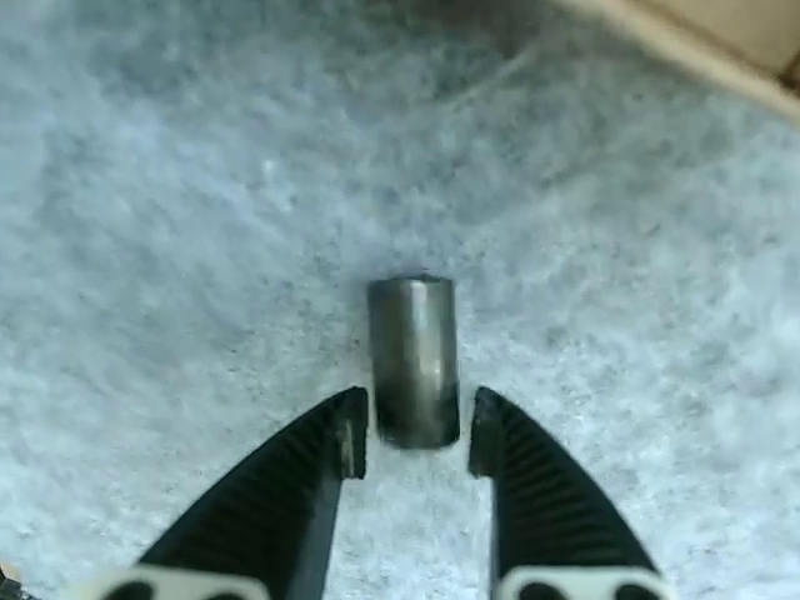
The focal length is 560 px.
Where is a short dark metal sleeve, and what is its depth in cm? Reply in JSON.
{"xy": [414, 338], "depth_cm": 11.7}
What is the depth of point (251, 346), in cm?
13.6
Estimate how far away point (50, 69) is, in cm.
9.9
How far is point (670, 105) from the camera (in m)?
0.099
